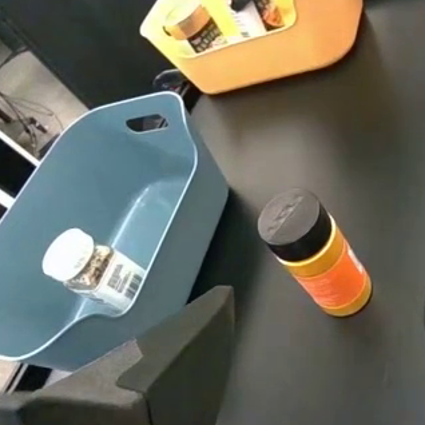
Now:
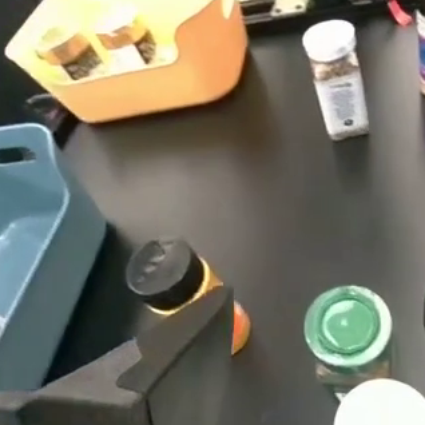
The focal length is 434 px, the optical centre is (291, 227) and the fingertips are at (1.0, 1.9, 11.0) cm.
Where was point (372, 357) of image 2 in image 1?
out of view
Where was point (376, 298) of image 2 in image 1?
out of view
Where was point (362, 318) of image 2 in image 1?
out of view
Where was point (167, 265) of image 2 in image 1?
[296, 217]
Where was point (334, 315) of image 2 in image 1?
out of view
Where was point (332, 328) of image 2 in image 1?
out of view
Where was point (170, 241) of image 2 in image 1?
[299, 194]
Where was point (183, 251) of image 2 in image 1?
[312, 205]
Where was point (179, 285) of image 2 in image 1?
[306, 238]
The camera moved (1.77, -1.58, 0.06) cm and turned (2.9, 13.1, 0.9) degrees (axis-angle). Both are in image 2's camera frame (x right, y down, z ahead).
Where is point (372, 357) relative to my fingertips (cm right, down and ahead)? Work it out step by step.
Same point in image 1: out of view, so can't triangulate
Depth by eye ≈ 20.6 cm
Right of the camera = (x − centre x) × depth / focal length = (372 − 291) × 20.6 / 434 = 3.8 cm
Down from the camera = (y − centre y) × depth / focal length = (357 − 227) × 20.6 / 434 = 6.2 cm
Offset = (right, down, depth) − fingertips = (3.8, 6.2, 20.6) − (1.0, 1.9, 11.0) = (2.8, 4.3, 9.6) cm
Would closing now pinch that exact spot? no
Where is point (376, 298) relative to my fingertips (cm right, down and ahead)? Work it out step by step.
Same point in image 1: out of view, so can't triangulate
Depth by eye ≈ 22.3 cm
Right of the camera = (x − centre x) × depth / focal length = (376 − 291) × 22.3 / 434 = 4.4 cm
Down from the camera = (y − centre y) × depth / focal length = (298 − 227) × 22.3 / 434 = 3.6 cm
Offset = (right, down, depth) − fingertips = (4.4, 3.6, 22.3) − (1.0, 1.9, 11.0) = (3.4, 1.7, 11.3) cm
Would closing now pinch that exact spot? no
